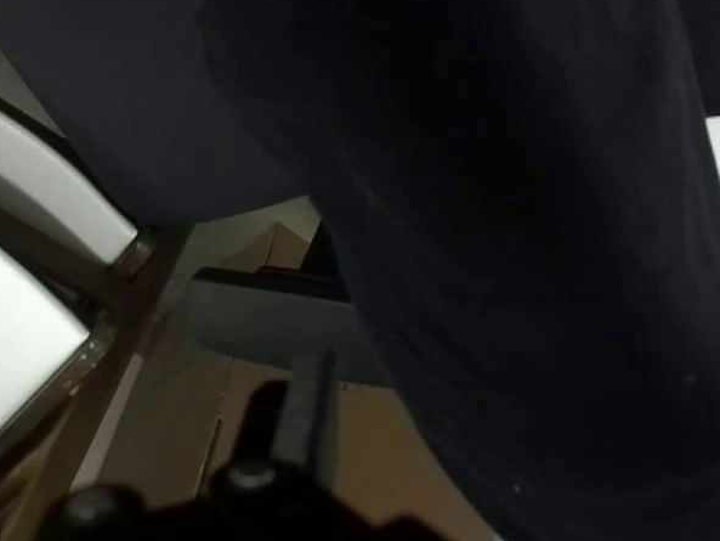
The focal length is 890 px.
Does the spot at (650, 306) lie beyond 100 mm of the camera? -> yes
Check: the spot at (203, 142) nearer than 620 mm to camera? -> no
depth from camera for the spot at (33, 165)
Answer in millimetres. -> approximately 940 mm
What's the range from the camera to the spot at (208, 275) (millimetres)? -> approximately 752 mm
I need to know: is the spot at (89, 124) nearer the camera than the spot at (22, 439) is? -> yes
